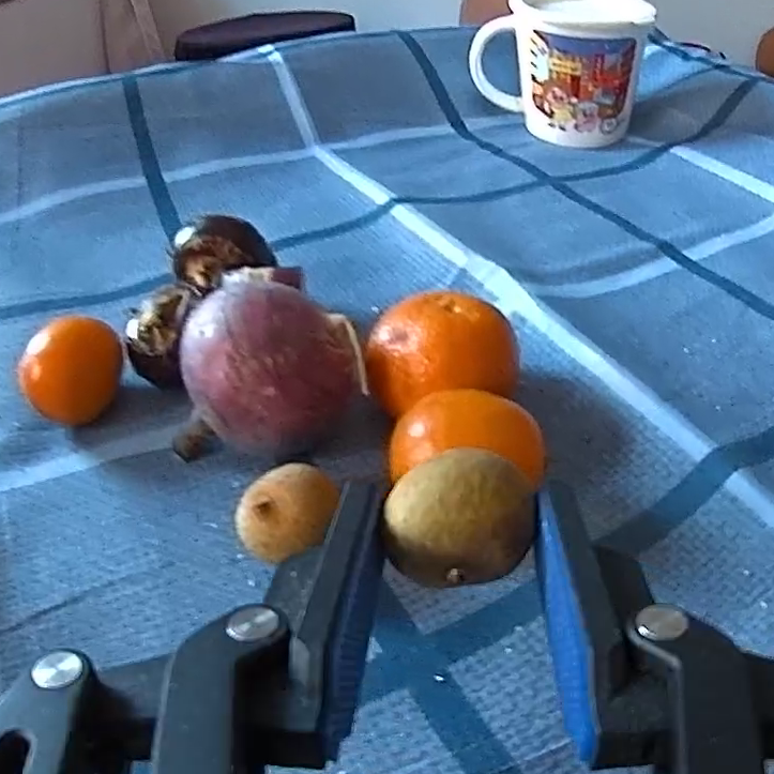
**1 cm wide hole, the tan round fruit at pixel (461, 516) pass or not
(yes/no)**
no

